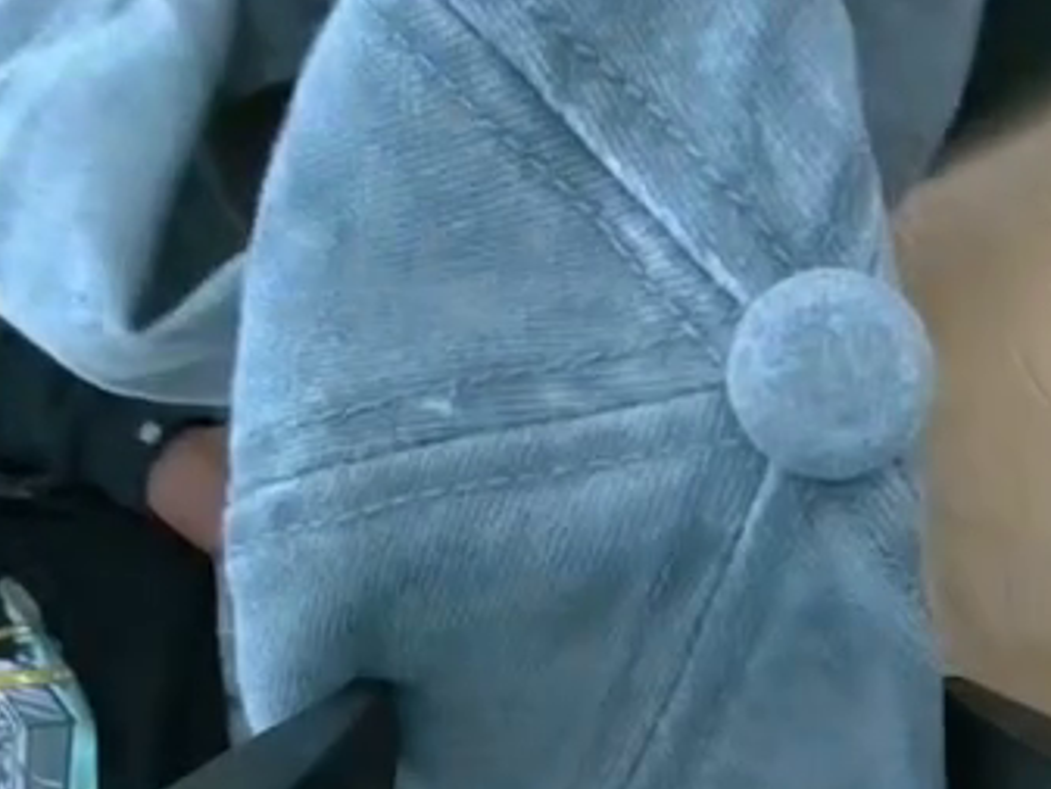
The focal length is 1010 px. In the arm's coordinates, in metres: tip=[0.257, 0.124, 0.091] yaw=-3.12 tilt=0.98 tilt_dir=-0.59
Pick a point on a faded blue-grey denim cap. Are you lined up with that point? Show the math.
Faded blue-grey denim cap: at (609, 603)
Spot straight below the gripper: (647, 718)
Gap right in the picture ≈ 0.006 m (as if seen from straight overhead; perspective puts the point's pixel left of the landing spot)
Gap up in the picture ≈ 0.012 m
Picture right, in the arm's axes = (cos(yaw), sin(yaw)) = (cos(-3.12), sin(-3.12)) = (-1.000, -0.022)
Picture up, in the arm's axes = (-sin(yaw), cos(yaw)) = (0.022, -1.000)
Move = gap right · picture right + gap up · picture up = 0.006 · (-1.000, -0.022) + 0.012 · (0.022, -1.000) = (-0.006, -0.012) m
Goal = tip + move = (0.257, 0.124) + (-0.006, -0.012) = (0.251, 0.112) m
Distance to move = √((-0.006)² + (-0.012)²) = 0.013 m
Lined up (within 0.02 m)? 0.013 < 0.02, so yes
